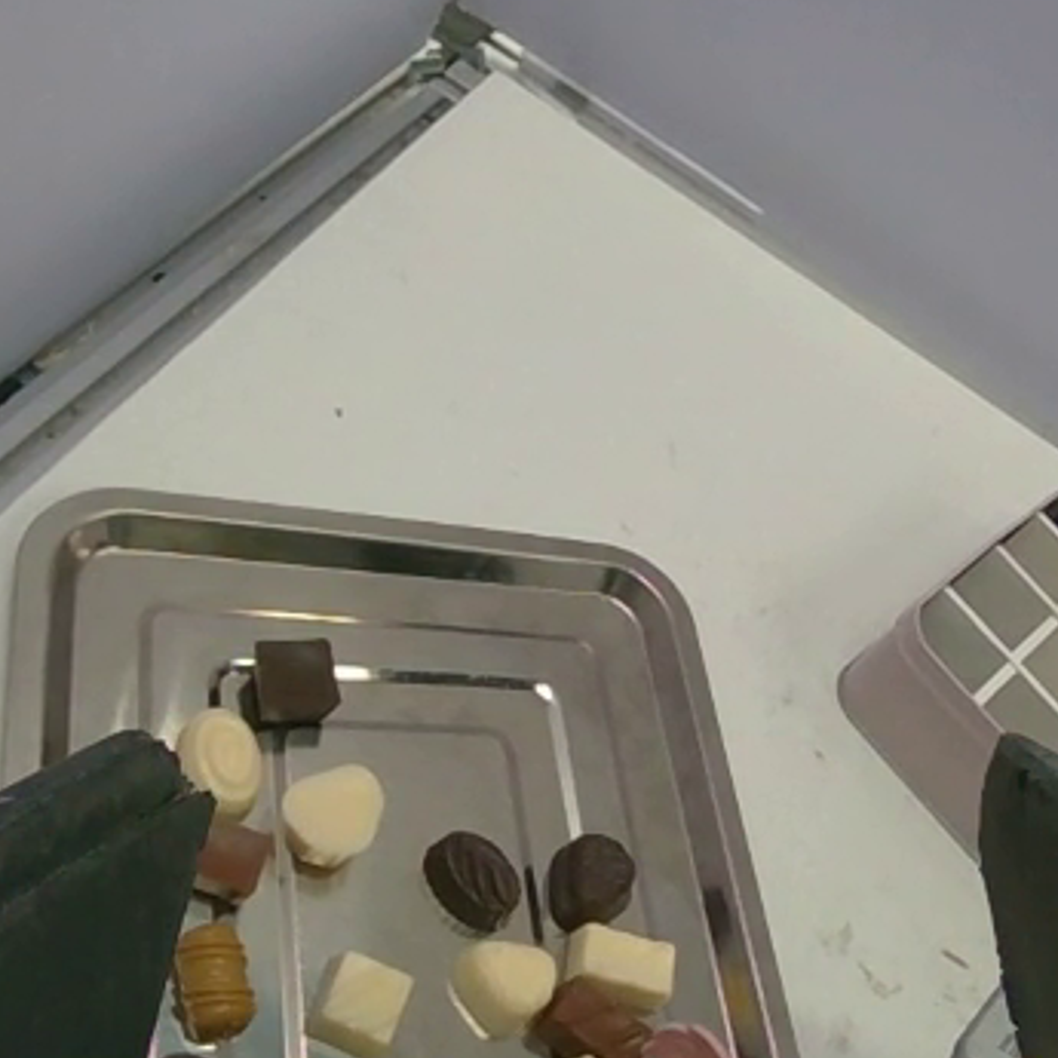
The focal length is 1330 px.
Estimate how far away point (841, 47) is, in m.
0.705
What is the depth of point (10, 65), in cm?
40.8
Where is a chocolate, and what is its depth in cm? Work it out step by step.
Pixel: (467, 866)
Edges: (435, 843), (507, 914)
Span in pixels = √((507 − 435)² + (914 − 843)²) = 101 px
Actual span ≈ 3.4 cm
Distance = focal length × actual span ÷ span in pixels = 1330 × 3.4 ÷ 101 = 44.8 cm
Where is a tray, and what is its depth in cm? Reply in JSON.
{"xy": [532, 719], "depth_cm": 50.6}
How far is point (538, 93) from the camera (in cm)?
74.7
